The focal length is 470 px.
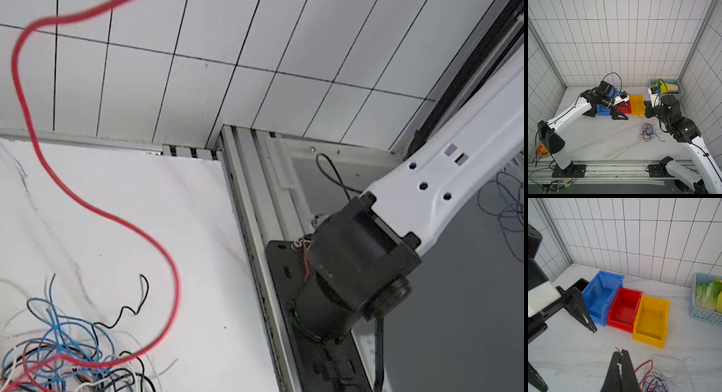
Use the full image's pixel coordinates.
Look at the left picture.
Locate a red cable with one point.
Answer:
(26, 110)

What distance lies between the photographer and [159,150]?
62.8cm

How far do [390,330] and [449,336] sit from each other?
3.04 inches

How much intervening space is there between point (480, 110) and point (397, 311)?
0.245 meters

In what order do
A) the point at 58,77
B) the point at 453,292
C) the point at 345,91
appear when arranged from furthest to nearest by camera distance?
the point at 345,91
the point at 453,292
the point at 58,77

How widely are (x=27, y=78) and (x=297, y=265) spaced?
1.248 ft

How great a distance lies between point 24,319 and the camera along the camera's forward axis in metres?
0.379

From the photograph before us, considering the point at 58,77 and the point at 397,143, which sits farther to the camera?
the point at 397,143

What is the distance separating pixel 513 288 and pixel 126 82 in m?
0.549

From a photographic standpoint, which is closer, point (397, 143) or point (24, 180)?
point (24, 180)

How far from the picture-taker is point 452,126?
1.360 ft

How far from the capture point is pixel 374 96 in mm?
716

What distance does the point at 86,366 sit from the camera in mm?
370

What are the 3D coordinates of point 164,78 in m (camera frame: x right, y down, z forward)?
(-0.124, -0.135, 0.606)

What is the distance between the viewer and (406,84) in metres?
0.716

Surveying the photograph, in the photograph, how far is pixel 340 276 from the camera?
0.419 m

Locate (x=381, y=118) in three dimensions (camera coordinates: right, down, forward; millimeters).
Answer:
(156, -94, 745)

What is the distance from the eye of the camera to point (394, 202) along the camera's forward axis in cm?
41.5
